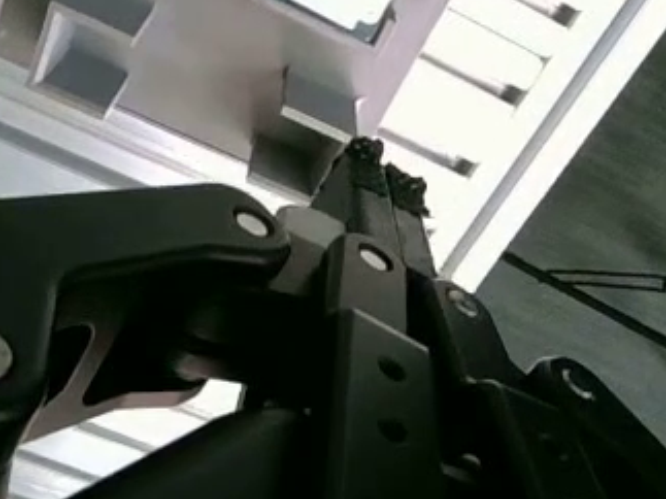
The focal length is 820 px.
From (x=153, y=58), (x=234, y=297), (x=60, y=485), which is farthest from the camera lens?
(x=60, y=485)

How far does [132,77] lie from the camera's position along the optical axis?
1.154ft

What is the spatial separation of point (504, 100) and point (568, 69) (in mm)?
30

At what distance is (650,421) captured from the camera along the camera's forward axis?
160.0cm

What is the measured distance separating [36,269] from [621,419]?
81 millimetres

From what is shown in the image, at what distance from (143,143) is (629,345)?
4.316 feet

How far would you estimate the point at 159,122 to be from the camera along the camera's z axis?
14.35 inches

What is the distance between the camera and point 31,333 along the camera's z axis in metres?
0.077

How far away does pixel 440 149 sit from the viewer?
378 millimetres

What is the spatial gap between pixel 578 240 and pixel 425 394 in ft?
4.485

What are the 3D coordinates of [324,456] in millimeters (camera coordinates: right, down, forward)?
(-1, 20, 77)

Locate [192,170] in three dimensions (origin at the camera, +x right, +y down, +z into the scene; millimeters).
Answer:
(-66, -37, 383)

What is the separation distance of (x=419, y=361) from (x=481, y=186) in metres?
0.298

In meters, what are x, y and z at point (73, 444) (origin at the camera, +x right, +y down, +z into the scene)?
(-0.152, 0.115, 0.475)

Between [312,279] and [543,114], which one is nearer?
[312,279]

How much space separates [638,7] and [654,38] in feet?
0.052

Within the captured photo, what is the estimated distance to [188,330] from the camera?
0.108 m

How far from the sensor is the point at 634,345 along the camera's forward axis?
1508 mm

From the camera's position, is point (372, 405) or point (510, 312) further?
point (510, 312)

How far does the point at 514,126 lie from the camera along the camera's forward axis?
14.64 inches

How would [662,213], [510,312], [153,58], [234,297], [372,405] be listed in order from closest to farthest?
[372,405] < [234,297] < [153,58] < [662,213] < [510,312]

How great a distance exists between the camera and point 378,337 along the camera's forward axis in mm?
98

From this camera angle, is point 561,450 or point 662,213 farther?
point 662,213
